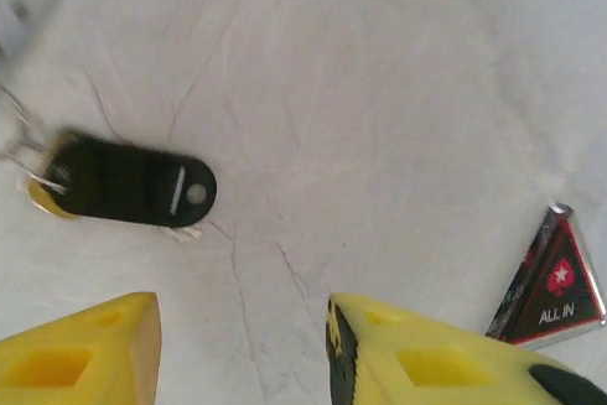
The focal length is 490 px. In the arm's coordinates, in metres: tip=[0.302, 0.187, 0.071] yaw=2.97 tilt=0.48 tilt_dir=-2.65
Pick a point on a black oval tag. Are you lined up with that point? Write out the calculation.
Black oval tag: at (130, 183)
Spot straight below the gripper: (169, 223)
Error right in the image ≈ -0.010 m
Error up in the image ≈ 0.013 m
Image right, in the arm's axes = (cos(yaw), sin(yaw)) = (cos(2.97), sin(2.97)) = (-0.985, 0.171)
Image up, in the arm's axes = (-sin(yaw), cos(yaw)) = (-0.171, -0.985)
Move = error right × image right + error up × image up = -0.010 × (-0.985, 0.171) + 0.013 × (-0.171, -0.985) = (0.008, -0.015) m
Goal = tip + move = (0.302, 0.187) + (0.008, -0.015) = (0.310, 0.172) m
Distance to move = √(0.008² + (-0.015)²) = 0.017 m
Lined up (within 0.02 m)? 0.017 < 0.02, so yes
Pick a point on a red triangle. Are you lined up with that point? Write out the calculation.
Red triangle: at (558, 283)
Spot straight below the gripper: (169, 223)
Error right in the image ≈ 0.164 m
Error up in the image ≈ -0.048 m
Image right, in the arm's axes = (cos(yaw), sin(yaw)) = (cos(2.97), sin(2.97)) = (-0.985, 0.171)
Image up, in the arm's axes = (-sin(yaw), cos(yaw)) = (-0.171, -0.985)
Move = error right × image right + error up × image up = 0.164 × (-0.985, 0.171) + (-0.048) × (-0.171, -0.985) = (-0.153, 0.075) m
Goal = tip + move = (0.302, 0.187) + (-0.153, 0.075) = (0.149, 0.262) m
Distance to move = √((-0.153)² + 0.075²) = 0.170 m
Lined up (within 0.02 m)? 0.170 ≥ 0.02, so no
